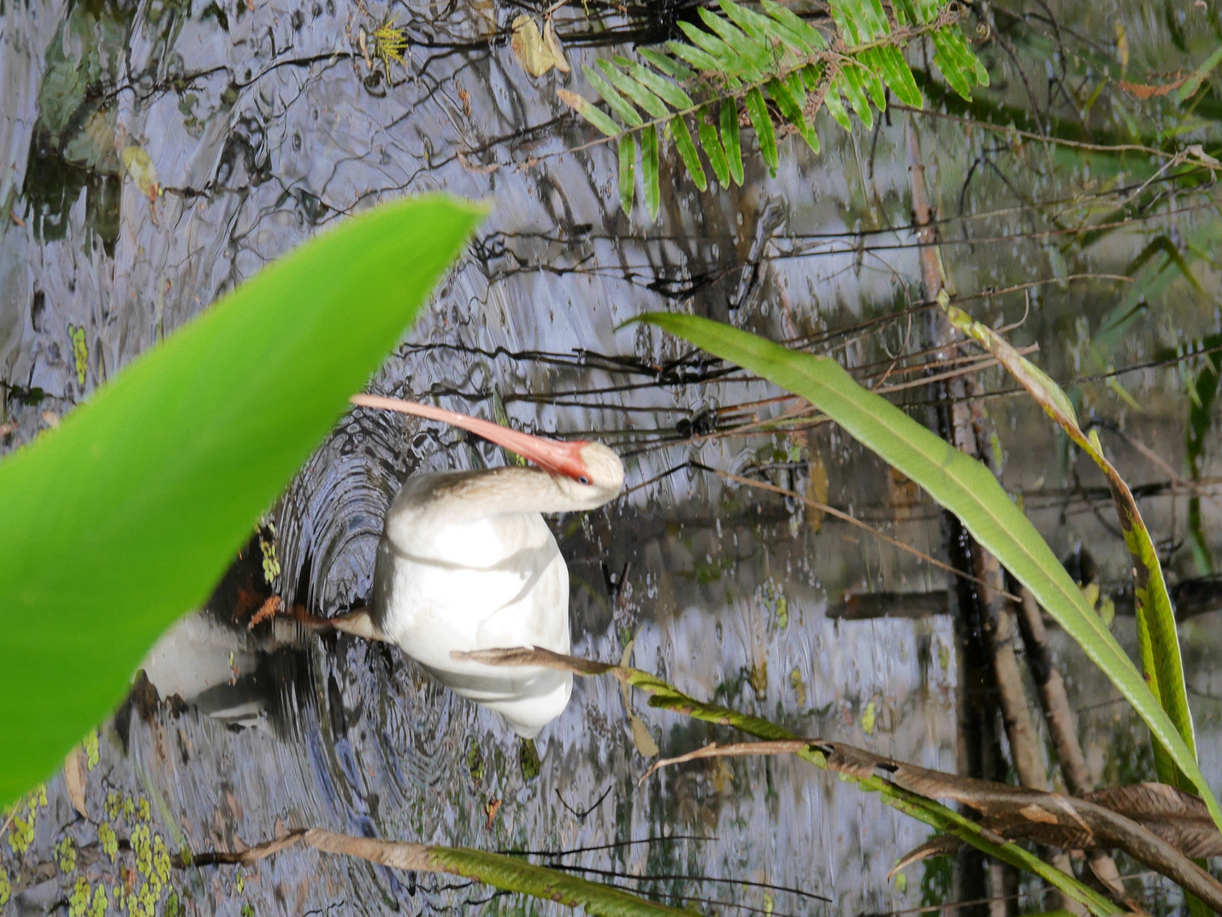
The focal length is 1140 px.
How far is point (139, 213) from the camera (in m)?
0.623
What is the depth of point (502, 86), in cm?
86.1
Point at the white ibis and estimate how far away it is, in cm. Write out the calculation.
Pixel: (486, 565)
Edge pixels: (466, 697), (505, 428)
Span in the image = sqrt((505 - 466)**2 + (697 - 428)**2) = 272 px
Physical span ~ 16.5 cm
Distance = focal length * physical span / span in the image = 1140 * 16.5 / 272 = 69.2 cm
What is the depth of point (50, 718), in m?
0.221
